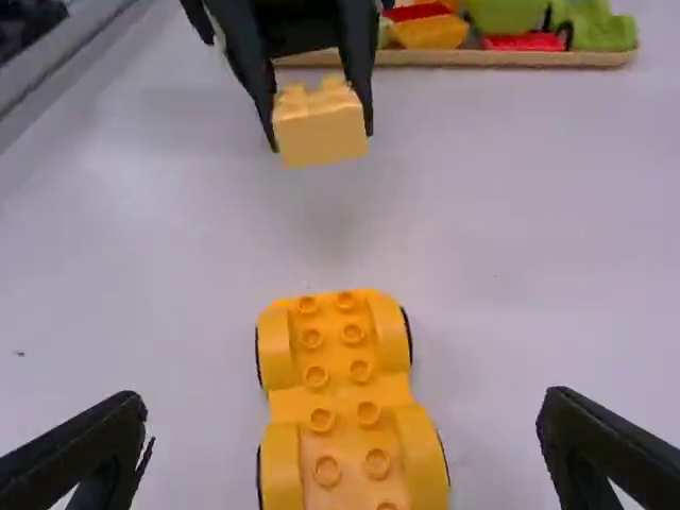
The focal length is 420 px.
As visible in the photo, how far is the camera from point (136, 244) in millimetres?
230

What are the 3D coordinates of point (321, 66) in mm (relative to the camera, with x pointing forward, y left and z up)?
(369, 18, 172)

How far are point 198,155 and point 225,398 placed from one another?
0.180m

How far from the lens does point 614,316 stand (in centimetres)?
19.7

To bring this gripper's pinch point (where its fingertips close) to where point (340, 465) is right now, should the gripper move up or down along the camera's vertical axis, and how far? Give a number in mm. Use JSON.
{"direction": "down", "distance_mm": 30}

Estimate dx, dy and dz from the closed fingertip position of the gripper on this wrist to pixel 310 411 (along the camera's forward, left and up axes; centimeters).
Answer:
(4.8, 1.1, -1.7)

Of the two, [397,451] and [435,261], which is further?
[435,261]

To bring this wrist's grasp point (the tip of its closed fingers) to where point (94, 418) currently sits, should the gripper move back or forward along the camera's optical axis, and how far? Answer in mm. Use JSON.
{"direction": "back", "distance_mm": 17}

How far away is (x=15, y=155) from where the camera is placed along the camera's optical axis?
0.286 metres

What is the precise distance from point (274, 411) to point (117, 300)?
11.0 centimetres

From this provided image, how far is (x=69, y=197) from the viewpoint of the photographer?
0.844 ft

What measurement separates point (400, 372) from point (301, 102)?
106mm

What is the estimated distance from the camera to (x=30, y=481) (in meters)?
0.062

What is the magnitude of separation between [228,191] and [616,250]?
8.90 inches

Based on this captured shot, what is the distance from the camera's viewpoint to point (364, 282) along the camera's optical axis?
0.212 m

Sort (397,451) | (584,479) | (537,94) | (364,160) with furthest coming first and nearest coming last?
(537,94)
(364,160)
(397,451)
(584,479)

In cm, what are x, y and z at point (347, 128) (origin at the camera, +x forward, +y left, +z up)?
(14.7, -0.2, 4.7)

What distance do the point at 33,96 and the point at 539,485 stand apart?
410mm

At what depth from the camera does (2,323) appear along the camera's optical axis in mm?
196

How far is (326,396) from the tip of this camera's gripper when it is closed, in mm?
56

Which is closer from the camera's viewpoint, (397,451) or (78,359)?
(397,451)

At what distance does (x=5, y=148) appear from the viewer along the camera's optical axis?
0.952 ft

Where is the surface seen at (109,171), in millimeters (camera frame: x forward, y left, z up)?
(274, 153, 59)

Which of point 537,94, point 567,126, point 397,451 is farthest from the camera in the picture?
point 537,94

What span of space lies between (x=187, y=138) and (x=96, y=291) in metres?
0.138

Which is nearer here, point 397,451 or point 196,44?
point 397,451

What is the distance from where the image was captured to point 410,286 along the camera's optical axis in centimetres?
21.0
